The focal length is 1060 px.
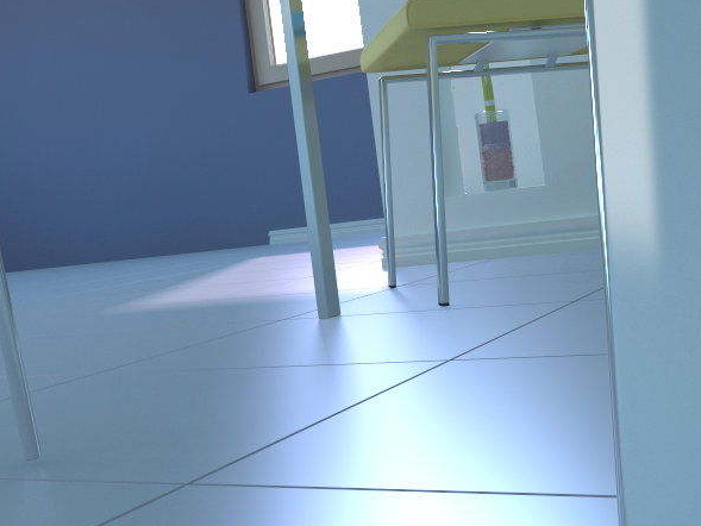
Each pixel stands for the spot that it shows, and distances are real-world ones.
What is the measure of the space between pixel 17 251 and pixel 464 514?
5.58 meters

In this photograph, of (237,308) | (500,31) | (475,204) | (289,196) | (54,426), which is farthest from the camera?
(289,196)

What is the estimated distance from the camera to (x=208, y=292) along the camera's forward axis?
2.09 meters

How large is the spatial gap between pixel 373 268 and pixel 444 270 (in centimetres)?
93

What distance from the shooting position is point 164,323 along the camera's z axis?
153cm

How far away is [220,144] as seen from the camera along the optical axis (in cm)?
500

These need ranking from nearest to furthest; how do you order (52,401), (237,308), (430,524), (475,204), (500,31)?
1. (430,524)
2. (52,401)
3. (500,31)
4. (237,308)
5. (475,204)

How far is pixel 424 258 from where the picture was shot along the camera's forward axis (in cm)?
211

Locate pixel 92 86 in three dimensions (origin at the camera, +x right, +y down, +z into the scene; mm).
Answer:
(-1323, -905, 5339)

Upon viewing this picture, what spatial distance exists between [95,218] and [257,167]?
1038 mm

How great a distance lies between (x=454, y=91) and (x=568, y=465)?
1.89m

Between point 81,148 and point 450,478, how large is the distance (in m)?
5.16

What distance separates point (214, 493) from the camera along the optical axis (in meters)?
0.54

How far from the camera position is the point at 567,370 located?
766 mm

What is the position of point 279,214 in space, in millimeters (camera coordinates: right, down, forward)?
(-331, -224, 4882)

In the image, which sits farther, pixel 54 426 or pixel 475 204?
pixel 475 204

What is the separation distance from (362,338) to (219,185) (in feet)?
13.2

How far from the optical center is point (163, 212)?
17.1 ft

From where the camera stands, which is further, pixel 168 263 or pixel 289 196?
pixel 289 196

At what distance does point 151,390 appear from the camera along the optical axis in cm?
91

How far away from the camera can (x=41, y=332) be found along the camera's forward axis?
163cm

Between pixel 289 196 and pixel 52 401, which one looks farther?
pixel 289 196

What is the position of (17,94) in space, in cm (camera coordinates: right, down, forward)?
(-179, -90, 560)
